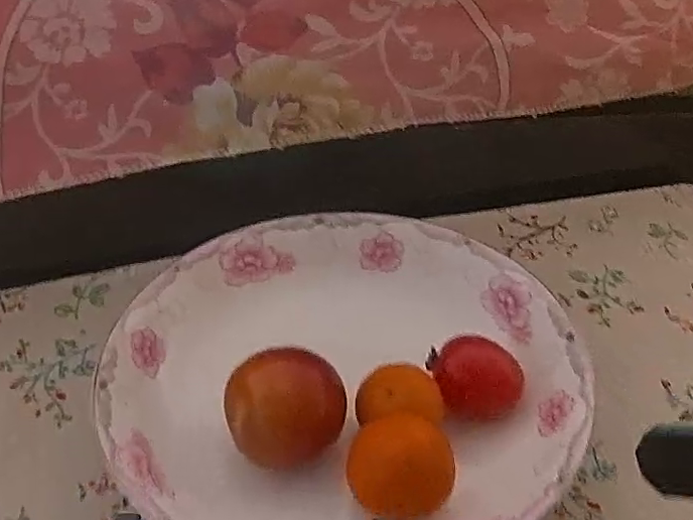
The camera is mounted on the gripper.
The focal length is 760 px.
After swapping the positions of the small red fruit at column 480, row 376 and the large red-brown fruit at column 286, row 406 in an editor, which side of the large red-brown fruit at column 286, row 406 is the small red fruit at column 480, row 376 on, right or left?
Left
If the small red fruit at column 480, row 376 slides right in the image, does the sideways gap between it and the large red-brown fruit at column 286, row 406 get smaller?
No
